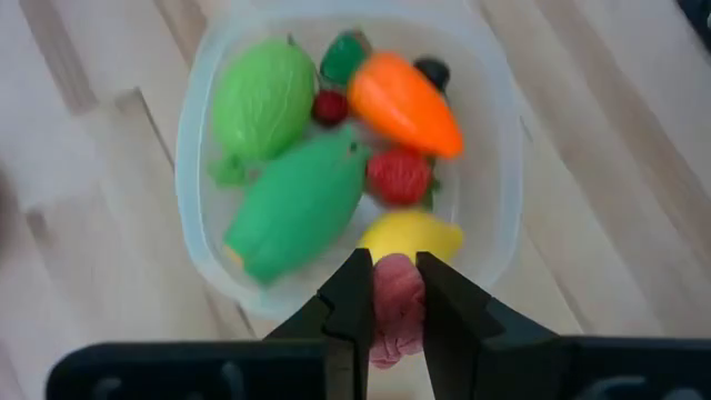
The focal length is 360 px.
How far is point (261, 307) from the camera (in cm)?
22.2
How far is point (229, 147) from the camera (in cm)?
20.5
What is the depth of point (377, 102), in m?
0.208
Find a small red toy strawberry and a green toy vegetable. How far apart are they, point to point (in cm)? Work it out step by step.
Small red toy strawberry: at (329, 111), depth ~ 21.6 cm
Green toy vegetable: at (300, 203), depth ~ 18.6 cm
Gap in the image plane ~ 5.7 cm
Depth gap = 21.6 - 18.6 = 3.0 cm
Total distance = sqrt(gap in the image plane**2 + depth gap**2) = sqrt(5.7**2 + 3.0**2) = 6.4 cm
